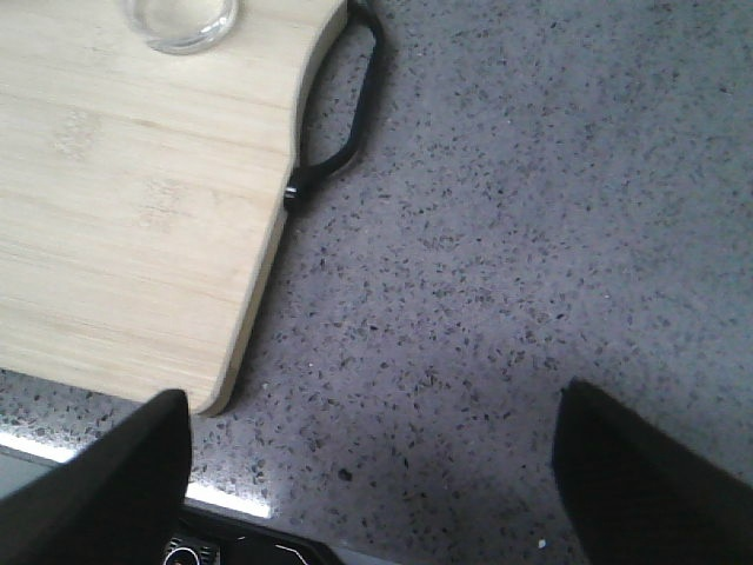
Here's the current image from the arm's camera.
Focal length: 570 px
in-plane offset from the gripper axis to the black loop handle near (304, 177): Left: 0.03 m, then up: 0.03 m.
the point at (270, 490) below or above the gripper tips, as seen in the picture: Below.
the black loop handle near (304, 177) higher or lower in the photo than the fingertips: Higher.
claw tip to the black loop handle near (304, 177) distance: 0.13 m.
